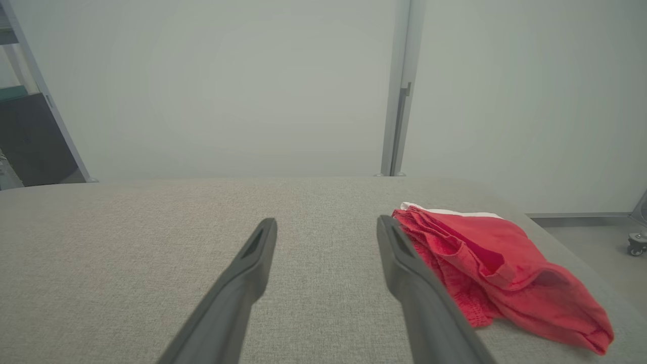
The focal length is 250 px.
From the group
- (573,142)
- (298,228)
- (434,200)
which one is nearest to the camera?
(298,228)

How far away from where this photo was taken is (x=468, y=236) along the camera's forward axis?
0.214 m

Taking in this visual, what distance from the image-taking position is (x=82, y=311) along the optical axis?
217 mm

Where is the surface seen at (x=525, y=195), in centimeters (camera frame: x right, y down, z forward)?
(69.5, -2.2, 84.0)

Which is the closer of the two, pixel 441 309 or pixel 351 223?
pixel 441 309

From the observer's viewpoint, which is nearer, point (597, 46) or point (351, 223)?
point (351, 223)

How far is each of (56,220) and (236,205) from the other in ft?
0.856

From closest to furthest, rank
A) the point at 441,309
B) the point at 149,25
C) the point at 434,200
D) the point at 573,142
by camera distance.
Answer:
1. the point at 441,309
2. the point at 434,200
3. the point at 149,25
4. the point at 573,142

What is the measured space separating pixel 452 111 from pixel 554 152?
373 mm

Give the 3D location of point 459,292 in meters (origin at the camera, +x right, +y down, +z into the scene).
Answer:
(0.116, 0.078, 0.211)

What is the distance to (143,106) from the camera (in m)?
0.682

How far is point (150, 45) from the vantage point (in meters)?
0.606

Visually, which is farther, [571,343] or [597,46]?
[597,46]

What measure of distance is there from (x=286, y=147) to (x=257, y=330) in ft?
2.000

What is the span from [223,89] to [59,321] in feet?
2.010

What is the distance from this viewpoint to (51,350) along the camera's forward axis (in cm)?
18.8

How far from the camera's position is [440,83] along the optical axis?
66.7 cm

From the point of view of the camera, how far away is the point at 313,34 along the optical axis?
23.94 inches

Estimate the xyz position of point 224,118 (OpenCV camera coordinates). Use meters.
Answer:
(-0.281, -0.236, 0.704)

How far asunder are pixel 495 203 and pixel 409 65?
44.1cm

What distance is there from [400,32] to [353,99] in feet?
0.629

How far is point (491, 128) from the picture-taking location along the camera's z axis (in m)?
0.723

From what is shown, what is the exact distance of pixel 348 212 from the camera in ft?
1.167
